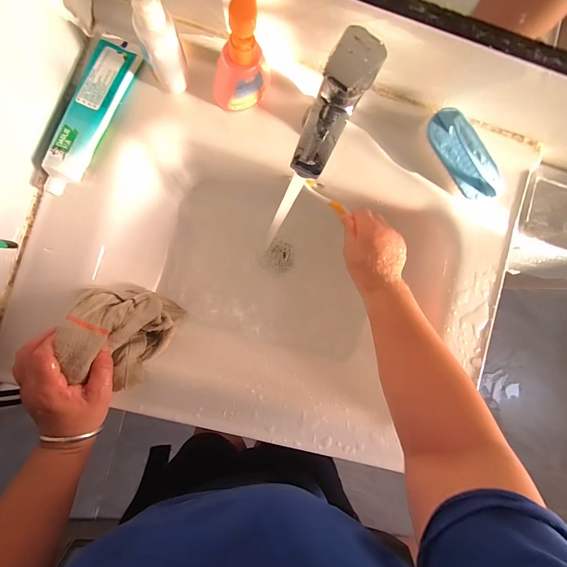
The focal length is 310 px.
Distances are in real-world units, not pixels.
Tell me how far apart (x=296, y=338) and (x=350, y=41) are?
0.395 metres

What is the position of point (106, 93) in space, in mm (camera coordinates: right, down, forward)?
(-206, -219, 344)

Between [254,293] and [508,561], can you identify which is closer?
[508,561]

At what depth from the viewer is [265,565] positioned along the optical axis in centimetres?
19.5

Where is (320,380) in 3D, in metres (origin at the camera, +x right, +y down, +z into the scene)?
(0.052, 0.140, 0.454)

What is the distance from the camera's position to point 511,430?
1.318 metres

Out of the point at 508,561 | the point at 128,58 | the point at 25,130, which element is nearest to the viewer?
the point at 508,561

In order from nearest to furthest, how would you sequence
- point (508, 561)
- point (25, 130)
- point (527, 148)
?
point (508, 561)
point (25, 130)
point (527, 148)

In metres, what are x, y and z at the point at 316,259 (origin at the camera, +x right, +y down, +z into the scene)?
(0.053, -0.039, 0.513)

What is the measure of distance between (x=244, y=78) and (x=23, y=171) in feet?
0.841

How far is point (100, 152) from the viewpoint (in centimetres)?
36.3

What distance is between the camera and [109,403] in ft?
1.153

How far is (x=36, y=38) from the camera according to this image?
28.8 cm

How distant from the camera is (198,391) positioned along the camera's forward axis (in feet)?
1.258

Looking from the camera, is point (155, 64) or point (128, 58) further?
point (128, 58)

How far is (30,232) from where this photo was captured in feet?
1.144

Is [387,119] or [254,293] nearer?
[387,119]

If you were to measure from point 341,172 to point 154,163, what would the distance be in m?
0.256

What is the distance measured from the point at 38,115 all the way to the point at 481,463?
0.545m

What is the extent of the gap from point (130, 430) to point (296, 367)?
96.0 cm

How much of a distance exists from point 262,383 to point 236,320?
0.415ft

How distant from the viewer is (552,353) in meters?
1.368

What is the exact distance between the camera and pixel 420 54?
361 millimetres
